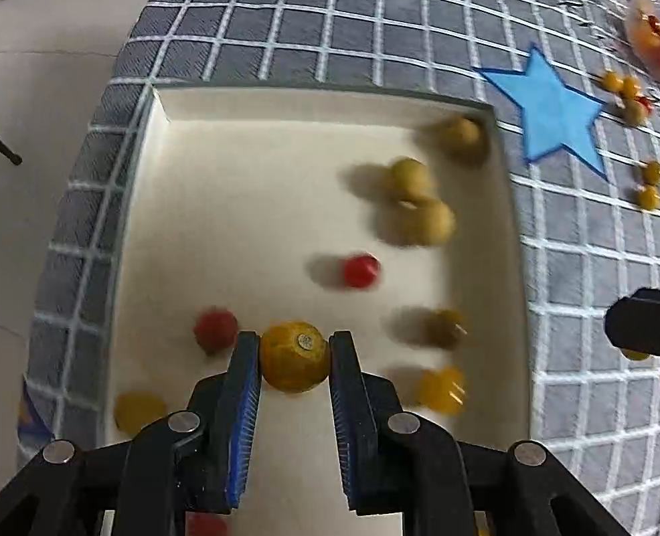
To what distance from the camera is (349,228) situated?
232mm

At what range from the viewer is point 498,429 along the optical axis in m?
0.208

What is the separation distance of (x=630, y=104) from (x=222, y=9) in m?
0.361

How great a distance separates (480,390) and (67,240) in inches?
10.17

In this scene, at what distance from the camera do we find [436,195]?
0.801ft

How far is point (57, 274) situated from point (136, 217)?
6.7 cm

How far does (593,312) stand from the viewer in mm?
239

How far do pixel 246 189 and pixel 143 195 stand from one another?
0.199 ft

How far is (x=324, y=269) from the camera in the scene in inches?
8.84

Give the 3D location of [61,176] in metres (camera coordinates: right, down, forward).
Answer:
(-0.616, -0.202, 0.786)

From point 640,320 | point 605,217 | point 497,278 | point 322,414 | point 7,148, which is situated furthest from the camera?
point 7,148

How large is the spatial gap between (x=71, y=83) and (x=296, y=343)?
111.3 cm

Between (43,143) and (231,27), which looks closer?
(231,27)

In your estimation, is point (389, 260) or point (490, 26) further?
point (490, 26)

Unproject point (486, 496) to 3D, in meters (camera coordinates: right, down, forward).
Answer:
(0.032, 0.046, 0.070)

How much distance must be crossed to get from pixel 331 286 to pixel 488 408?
11.5 cm

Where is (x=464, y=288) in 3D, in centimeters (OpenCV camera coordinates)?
(7.8, 1.3, 23.0)

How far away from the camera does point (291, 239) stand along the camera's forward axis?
22.7 cm

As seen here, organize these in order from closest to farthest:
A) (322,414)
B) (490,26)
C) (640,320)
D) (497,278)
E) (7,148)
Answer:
1. (640,320)
2. (322,414)
3. (497,278)
4. (490,26)
5. (7,148)

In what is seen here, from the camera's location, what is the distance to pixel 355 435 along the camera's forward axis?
0.265 feet

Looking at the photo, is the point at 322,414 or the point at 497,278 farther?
the point at 497,278

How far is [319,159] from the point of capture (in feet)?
0.797

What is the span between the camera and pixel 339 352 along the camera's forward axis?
0.369 feet
